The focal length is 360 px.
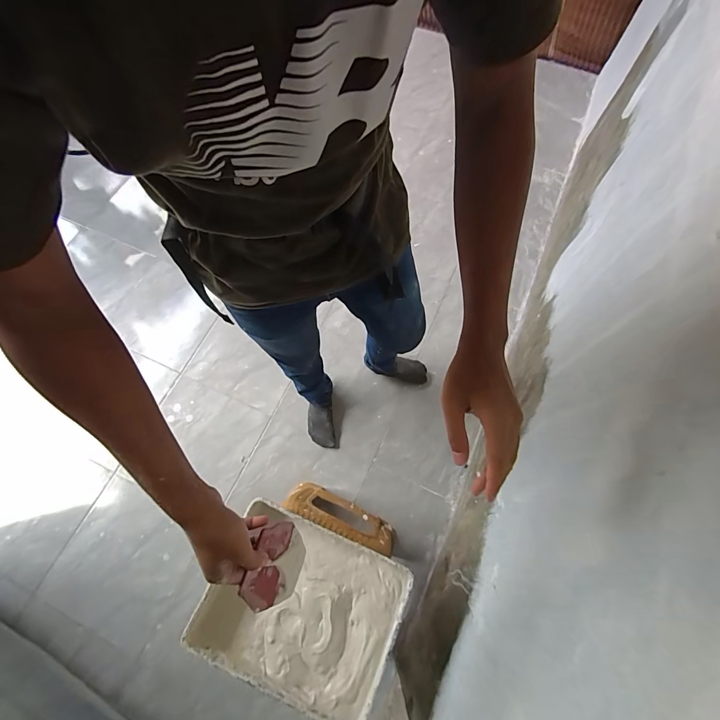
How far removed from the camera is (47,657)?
0.983 metres

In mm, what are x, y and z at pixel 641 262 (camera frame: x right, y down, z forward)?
(485, -168, 622)

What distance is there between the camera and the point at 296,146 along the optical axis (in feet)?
0.918

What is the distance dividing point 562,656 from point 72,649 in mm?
1274

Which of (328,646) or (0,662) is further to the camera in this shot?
(0,662)

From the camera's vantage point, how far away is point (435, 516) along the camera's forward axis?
1.171m

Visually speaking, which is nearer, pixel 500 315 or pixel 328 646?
pixel 500 315

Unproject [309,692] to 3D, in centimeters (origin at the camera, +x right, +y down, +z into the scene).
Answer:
(-8.9, 58.7, 63.9)

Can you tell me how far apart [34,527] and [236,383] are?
75.9cm

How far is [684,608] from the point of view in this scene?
30.3 centimetres

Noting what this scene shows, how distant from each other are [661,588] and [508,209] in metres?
0.383

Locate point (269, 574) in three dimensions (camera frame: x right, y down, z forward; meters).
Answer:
(-0.111, 0.262, 0.441)

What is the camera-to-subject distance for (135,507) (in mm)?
1174

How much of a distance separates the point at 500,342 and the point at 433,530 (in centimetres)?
96.6

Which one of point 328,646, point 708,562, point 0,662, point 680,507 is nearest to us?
point 708,562

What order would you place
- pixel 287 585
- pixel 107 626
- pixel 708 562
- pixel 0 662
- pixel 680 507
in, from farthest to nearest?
pixel 107 626, pixel 0 662, pixel 287 585, pixel 680 507, pixel 708 562

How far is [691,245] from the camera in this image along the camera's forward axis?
0.508m

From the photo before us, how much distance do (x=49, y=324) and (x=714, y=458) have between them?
60.7cm

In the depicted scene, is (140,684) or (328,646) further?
(140,684)

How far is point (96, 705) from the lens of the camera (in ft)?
3.031

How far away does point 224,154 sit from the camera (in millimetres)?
282

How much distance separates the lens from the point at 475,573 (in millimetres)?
777

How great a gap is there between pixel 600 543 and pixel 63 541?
4.753ft
